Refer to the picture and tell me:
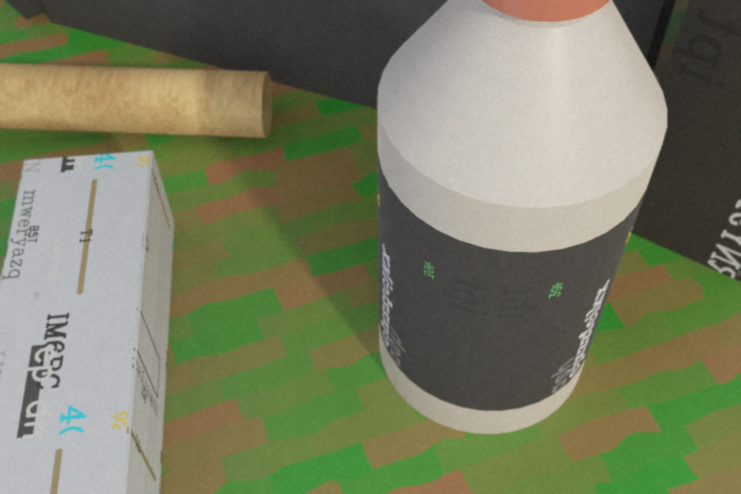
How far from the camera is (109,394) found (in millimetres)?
231

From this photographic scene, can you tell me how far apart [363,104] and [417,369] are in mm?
138

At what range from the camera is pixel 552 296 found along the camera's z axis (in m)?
0.21

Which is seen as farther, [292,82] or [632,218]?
[292,82]

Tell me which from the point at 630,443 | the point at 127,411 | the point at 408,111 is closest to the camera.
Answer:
the point at 408,111

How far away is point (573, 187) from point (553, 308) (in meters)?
0.04

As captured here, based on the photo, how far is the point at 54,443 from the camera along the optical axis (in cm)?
22.3

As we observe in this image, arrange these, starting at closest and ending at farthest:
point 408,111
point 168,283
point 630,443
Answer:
1. point 408,111
2. point 630,443
3. point 168,283

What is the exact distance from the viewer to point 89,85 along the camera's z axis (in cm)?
32.6

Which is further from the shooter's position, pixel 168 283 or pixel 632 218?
pixel 168 283

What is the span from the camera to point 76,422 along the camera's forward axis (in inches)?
8.91

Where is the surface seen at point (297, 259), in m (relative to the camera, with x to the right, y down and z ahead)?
(-0.025, 0.004, 0.306)

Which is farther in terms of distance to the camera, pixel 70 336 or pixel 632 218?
pixel 70 336

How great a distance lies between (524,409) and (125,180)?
0.466 ft

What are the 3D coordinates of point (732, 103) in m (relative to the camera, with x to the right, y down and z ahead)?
(0.104, -0.041, 0.251)

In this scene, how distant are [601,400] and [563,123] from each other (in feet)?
0.41

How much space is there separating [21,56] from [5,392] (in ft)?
0.63

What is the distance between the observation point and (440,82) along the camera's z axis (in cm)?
18.3

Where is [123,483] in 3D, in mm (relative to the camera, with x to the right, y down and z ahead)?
(-61, 58, 216)

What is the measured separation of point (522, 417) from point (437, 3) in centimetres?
14.2

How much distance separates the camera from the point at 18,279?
0.835 feet

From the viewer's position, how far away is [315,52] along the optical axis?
0.34 m

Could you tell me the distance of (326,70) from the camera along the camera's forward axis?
0.35 metres
